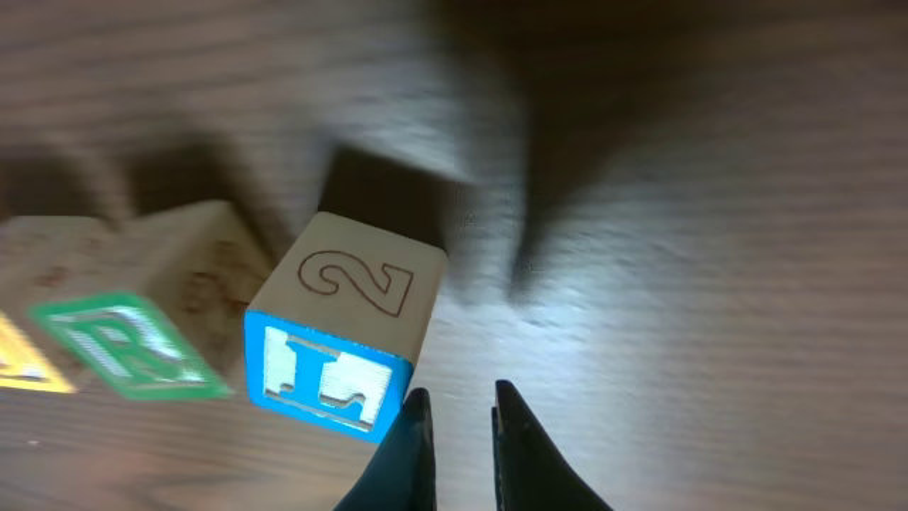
[request] In a copy of this image mirrored top-to-bottom, is the cube at (338, 312) to the right or left of the pale block at (48, 243)? Return JSON.
[reply] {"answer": "right"}
[request] If you traced a finger across the picture starting from its left side, would it hit the pale block at (48, 243) after the cube at (338, 312)? Return JSON.
[reply] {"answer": "no"}
